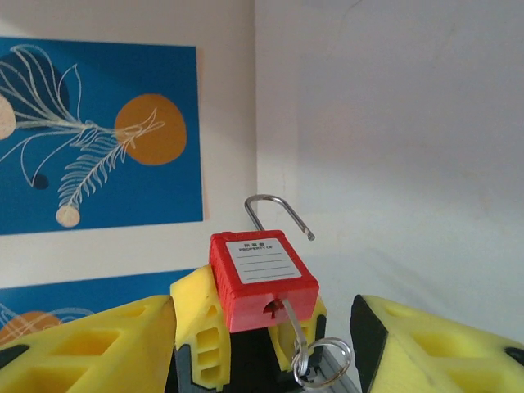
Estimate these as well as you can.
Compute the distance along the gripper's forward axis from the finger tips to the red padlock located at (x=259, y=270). 40 millimetres.
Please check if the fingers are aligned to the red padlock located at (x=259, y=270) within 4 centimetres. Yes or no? Yes.
